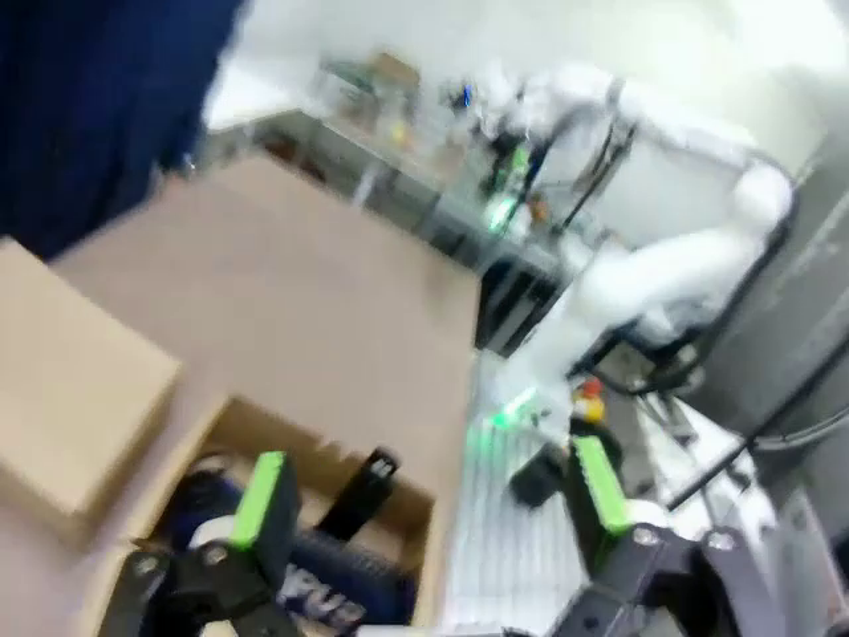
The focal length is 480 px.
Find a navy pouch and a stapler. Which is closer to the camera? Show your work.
Navy pouch: pixel (333, 584), depth ≈ 33.6 cm
Stapler: pixel (361, 490), depth ≈ 39.1 cm
Compare the depths: 33.6 < 39.1
Answer: navy pouch
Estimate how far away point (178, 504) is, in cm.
32.6
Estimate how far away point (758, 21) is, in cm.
205.1
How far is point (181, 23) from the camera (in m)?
0.481
